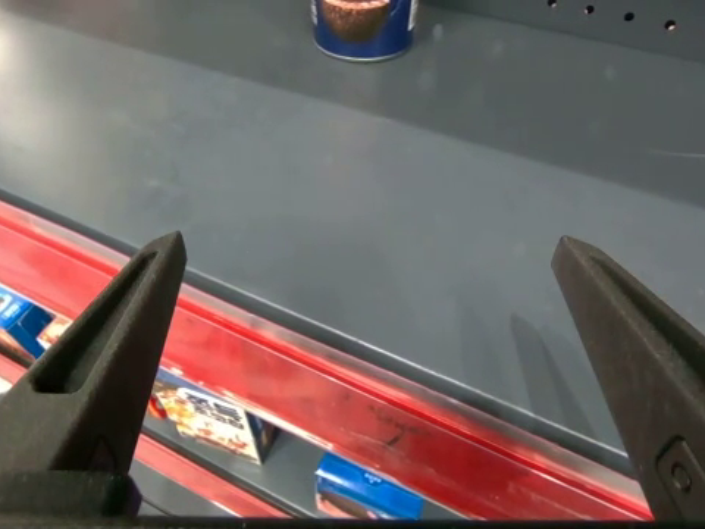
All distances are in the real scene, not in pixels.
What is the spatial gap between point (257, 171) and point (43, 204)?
0.10 m

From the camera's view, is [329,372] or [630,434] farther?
[329,372]

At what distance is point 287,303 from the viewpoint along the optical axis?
0.19m

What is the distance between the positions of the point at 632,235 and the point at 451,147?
3.76 inches

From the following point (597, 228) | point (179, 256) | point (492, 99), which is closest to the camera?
point (179, 256)

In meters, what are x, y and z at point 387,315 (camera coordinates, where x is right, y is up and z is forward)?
(0.013, -0.020, 0.189)

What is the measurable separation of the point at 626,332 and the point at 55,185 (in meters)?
0.24

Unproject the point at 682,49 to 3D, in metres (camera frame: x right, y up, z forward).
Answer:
(0.224, 0.146, 0.329)

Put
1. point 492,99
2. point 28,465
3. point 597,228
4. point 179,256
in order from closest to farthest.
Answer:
point 28,465 < point 179,256 < point 597,228 < point 492,99

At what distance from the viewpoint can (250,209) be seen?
0.22 meters

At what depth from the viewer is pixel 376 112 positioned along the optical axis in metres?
0.27

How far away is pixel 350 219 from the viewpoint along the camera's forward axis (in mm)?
220

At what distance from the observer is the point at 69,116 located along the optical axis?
0.25 metres

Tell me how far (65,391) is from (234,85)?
238mm

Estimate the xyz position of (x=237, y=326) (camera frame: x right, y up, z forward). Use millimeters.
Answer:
(-45, -24, 184)

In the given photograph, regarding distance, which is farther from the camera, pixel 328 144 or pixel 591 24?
pixel 591 24

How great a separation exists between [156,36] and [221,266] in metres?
0.19

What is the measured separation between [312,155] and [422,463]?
15.5 centimetres

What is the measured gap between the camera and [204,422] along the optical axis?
1.589ft

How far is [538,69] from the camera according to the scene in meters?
0.30

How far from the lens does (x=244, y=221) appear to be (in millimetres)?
218

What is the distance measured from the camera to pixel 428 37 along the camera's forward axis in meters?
0.32

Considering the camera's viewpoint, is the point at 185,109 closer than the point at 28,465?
No
